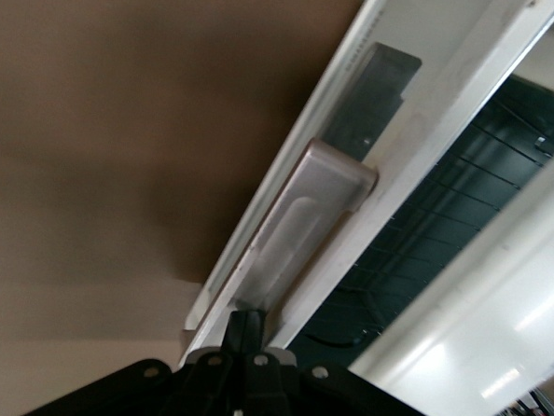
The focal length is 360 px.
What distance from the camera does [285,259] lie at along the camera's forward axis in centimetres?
15.1

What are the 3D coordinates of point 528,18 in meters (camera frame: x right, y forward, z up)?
(0.086, 0.122, 0.065)

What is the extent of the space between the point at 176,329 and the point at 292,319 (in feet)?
1.059

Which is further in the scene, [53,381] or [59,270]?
[53,381]

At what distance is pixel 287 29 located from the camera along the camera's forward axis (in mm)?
257

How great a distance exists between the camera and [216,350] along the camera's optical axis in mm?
116

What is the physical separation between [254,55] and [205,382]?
230 millimetres

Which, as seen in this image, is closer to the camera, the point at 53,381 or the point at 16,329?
the point at 16,329

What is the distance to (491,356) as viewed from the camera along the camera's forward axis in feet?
0.654

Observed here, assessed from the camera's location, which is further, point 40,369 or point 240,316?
point 40,369

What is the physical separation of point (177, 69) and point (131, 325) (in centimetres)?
28.8

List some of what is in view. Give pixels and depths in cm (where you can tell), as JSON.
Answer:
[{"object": "oven door", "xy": [345, 117], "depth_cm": 25.1}, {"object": "wire rack", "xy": [438, 229]}, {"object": "long silvery bar handle", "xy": [308, 215], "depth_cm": 14.1}]

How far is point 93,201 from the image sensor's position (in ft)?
0.953

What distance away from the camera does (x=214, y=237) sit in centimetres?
36.0

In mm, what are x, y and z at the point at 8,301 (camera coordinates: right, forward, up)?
(-243, 322, -85)

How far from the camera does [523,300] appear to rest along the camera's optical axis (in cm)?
16.4

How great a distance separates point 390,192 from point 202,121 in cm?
18.7

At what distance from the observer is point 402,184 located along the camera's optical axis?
0.442ft
